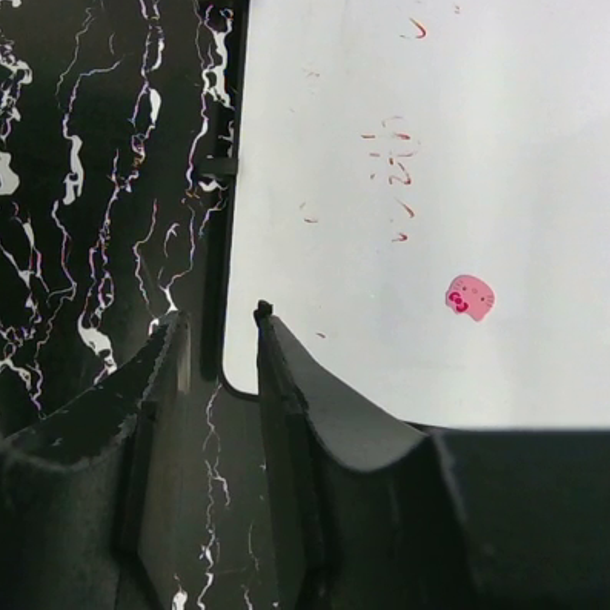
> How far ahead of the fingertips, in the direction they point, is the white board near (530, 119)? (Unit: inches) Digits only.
8.5
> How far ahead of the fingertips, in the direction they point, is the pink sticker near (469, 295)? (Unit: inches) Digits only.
5.5
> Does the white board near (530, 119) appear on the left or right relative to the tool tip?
right
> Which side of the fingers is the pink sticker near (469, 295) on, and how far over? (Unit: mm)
155 to the right
